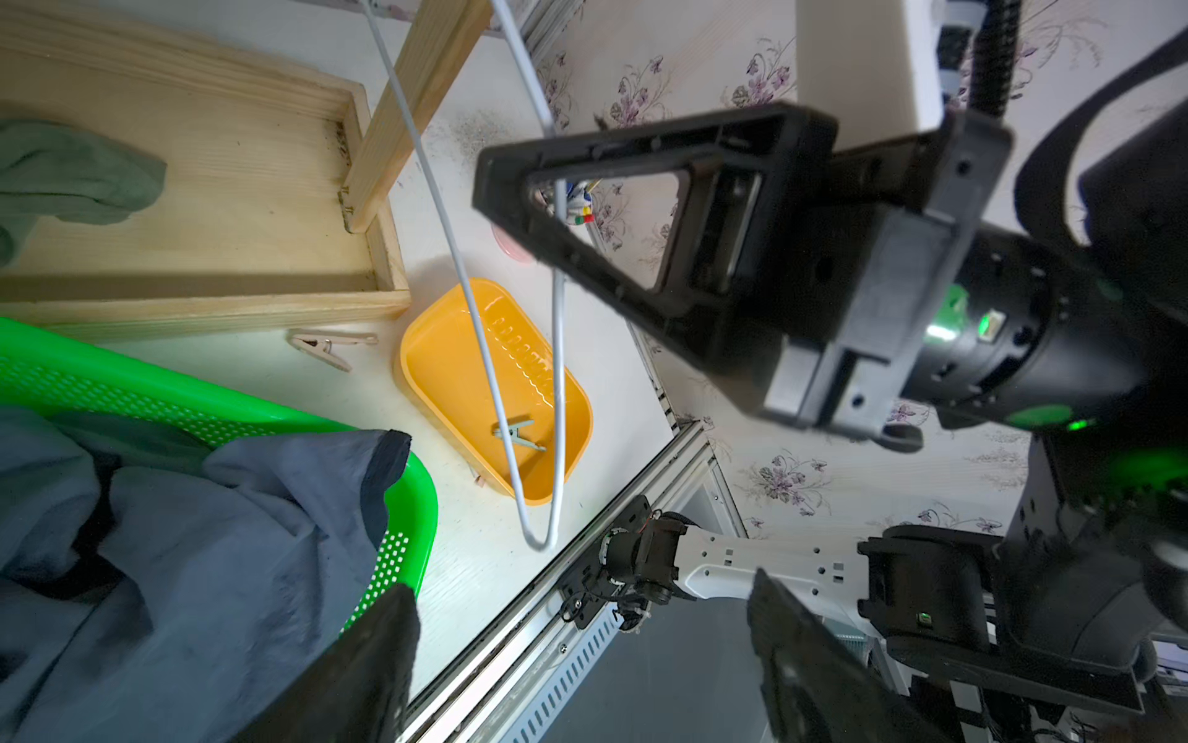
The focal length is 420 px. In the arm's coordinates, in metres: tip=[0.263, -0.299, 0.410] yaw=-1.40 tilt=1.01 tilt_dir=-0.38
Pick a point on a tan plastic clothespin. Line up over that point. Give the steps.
Tan plastic clothespin: at (311, 342)
Spot straight below the gripper: (333, 548)
Offset right in the picture ≈ -0.032 m
Offset up in the picture ≈ 0.175 m
Picture right, in the arm's axes = (cos(yaw), sin(yaw)) = (cos(-1.40), sin(-1.40)) = (0.170, -0.985)
Picture up, in the arm's axes = (-sin(yaw), cos(yaw)) = (0.985, 0.170)
Move = offset right · picture right + offset up · picture up = -0.032 · (0.170, -0.985) + 0.175 · (0.985, 0.170) = (0.167, 0.061) m
New position = tip + move = (0.263, -0.299) + (0.167, 0.061) = (0.430, -0.238) m
Length of the move = √(0.167² + 0.061²) = 0.178 m
Lined up to begin with (within 0.02 m)? 0.178 ≥ 0.02, so no
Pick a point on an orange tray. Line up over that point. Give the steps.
Orange tray: at (443, 373)
Spot straight below the gripper: (333, 548)
Offset right in the picture ≈ 0.103 m
Offset up in the picture ≈ 0.174 m
Picture right, in the arm's axes = (cos(yaw), sin(yaw)) = (cos(-1.40), sin(-1.40)) = (0.170, -0.985)
Picture up, in the arm's axes = (-sin(yaw), cos(yaw)) = (0.985, 0.170)
Move = offset right · picture right + offset up · picture up = 0.103 · (0.170, -0.985) + 0.174 · (0.985, 0.170) = (0.189, -0.072) m
New position = tip + move = (0.263, -0.299) + (0.189, -0.072) = (0.452, -0.371) m
Length of the move = √(0.189² + (-0.072)²) = 0.202 m
Lined up to begin with (within 0.02 m)? 0.202 ≥ 0.02, so no
